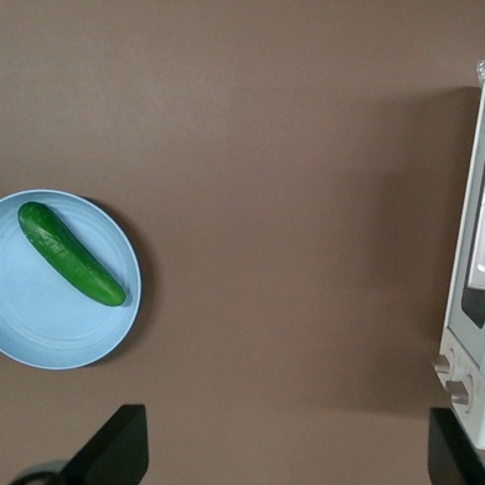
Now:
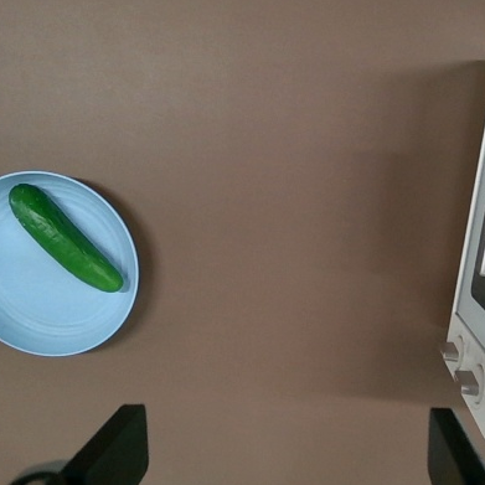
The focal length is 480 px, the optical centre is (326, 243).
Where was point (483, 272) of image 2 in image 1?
[470, 284]
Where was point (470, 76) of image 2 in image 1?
[459, 101]
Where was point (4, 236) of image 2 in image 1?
[11, 252]
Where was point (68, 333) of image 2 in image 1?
[71, 346]
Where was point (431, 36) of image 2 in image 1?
[421, 64]
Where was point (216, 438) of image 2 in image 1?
[214, 451]
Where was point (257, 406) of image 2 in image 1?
[254, 419]
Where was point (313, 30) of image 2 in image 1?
[310, 58]
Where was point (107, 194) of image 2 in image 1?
[112, 212]
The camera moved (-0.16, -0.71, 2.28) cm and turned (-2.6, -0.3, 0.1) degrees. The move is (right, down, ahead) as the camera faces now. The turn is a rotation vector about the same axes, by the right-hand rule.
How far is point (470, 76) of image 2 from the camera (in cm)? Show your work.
Same point in image 1: (459, 101)
Lens distortion: small
Without the rotation = (459, 101) rotated by (2.6, 0.3, -0.1) degrees = (463, 77)
Disparity in x = 463 - 470 = -7 px, too small to triangulate
Depth by eye ≈ 55.4 cm
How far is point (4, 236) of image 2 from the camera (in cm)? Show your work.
Same point in image 1: (11, 252)
Lens distortion: small
Without the rotation = (11, 252) rotated by (2.6, 0.3, -0.1) degrees = (15, 231)
Disparity in x = 15 - 4 = 11 px
Pixels from centre = 15 - 326 = -311 px
Depth = (focal length × move right - pixels from centre × move ahead) / disparity = (480 × (-0.16) - (-311) × 2.28) / 11 = (-76.8 - (-709.08)) / 11 = 632.28 / 11 = 57.5 cm
